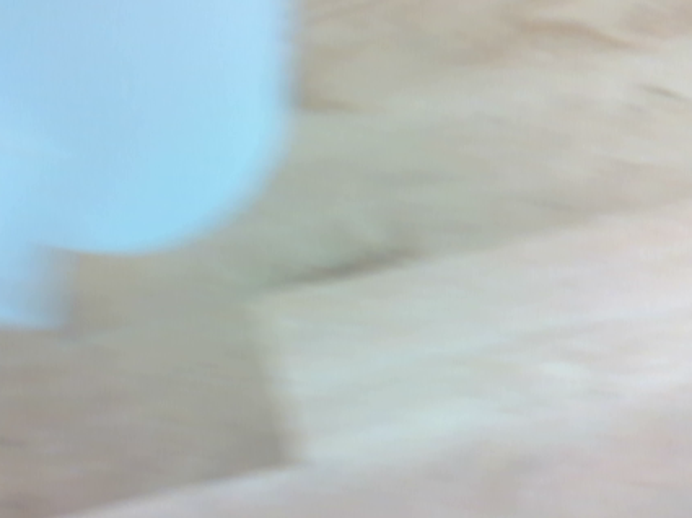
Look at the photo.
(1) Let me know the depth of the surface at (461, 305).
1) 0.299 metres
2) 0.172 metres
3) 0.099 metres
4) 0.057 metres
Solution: 1
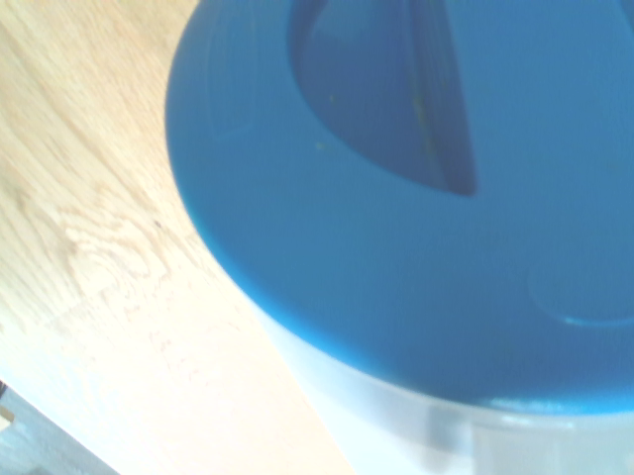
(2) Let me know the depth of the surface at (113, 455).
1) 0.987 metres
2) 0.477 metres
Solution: 2
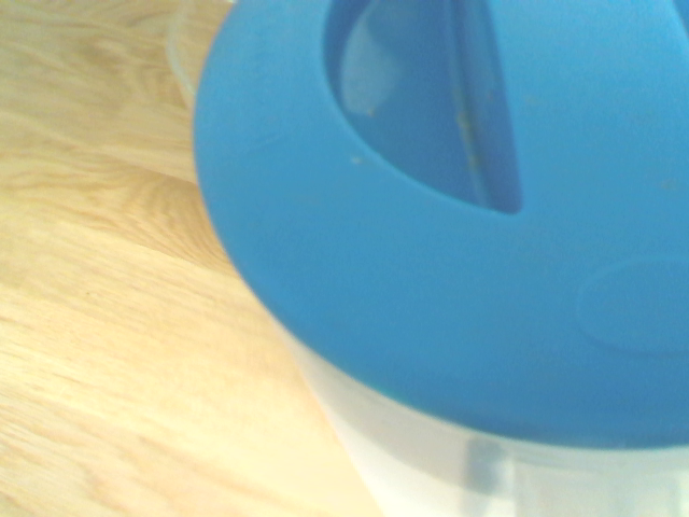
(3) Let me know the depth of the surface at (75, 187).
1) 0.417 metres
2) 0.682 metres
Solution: 1
